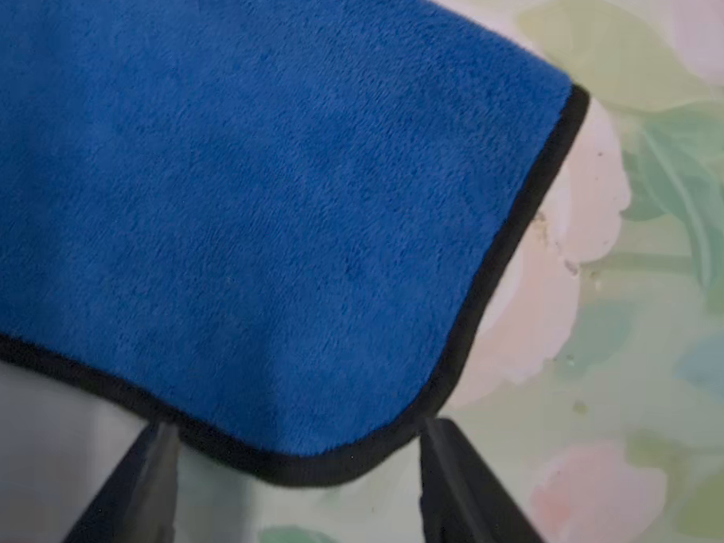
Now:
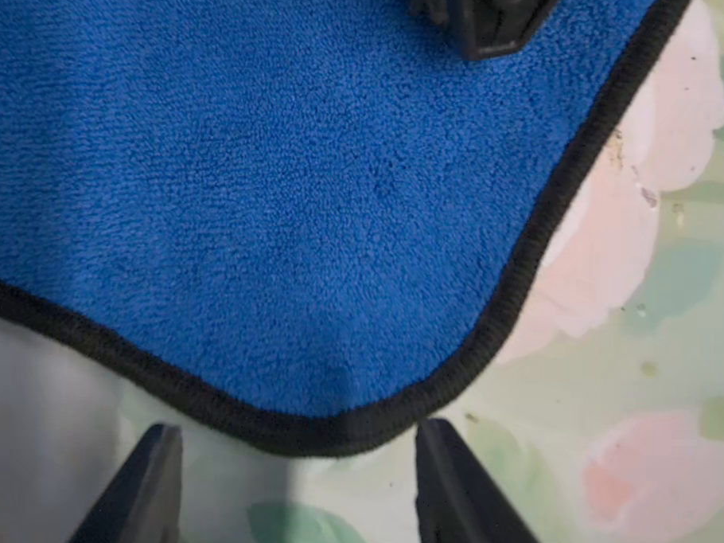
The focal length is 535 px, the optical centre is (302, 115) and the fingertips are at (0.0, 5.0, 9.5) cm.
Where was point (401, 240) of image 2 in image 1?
[368, 312]
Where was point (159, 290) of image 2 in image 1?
[182, 357]
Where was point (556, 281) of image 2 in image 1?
[497, 339]
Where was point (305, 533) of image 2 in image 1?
out of view
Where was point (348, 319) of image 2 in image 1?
[330, 376]
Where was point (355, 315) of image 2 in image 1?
[334, 372]
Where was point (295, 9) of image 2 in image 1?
[279, 135]
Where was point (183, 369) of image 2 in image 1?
[202, 420]
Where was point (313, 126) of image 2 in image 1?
[297, 225]
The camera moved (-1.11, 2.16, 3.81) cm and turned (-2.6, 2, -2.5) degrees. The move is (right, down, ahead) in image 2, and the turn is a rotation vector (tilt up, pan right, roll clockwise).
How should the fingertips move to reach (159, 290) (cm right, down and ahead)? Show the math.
Match in image 1: (182, 357)
Lens distortion: small, but non-square pixels can throw off triangulation
Depth by eye ≈ 13.0 cm
Right of the camera ≈ -3.5 cm
Down from the camera ≈ 4.0 cm
Offset = (right, down, depth) - fingertips = (-3.5, 4.0, 13.0) - (0.0, 5.0, 9.5) = (-3.5, -1.0, 3.5) cm
If I closed now, would that point be between the fingertips? no
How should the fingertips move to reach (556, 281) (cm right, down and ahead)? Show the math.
Match in image 1: (497, 339)
Lens distortion: small
Corrected for the turn = (497, 339) rotated by (2.6, -2, 2.5) degrees = (464, 316)
Shift in x = 464 - 556 = -92 px
Pixels from centre = 464 - 302 = 162 px
Depth = (focal length · move right - pixels from centre · move ahead) / shift = (535 · (-1.11) - 162 · 3.81) / (-92) = (-593.85 - 617.22) / (-92) = -1211.07 / (-92) = 13.2 cm
Right of the camera ≈ 6.3 cm
Down from the camera ≈ 3.8 cm
Offset = (right, down, depth) - fingertips = (6.3, 3.8, 13.2) - (0.0, 5.0, 9.5) = (6.3, -1.2, 3.7) cm
If I closed now, would that point be between the fingertips? no
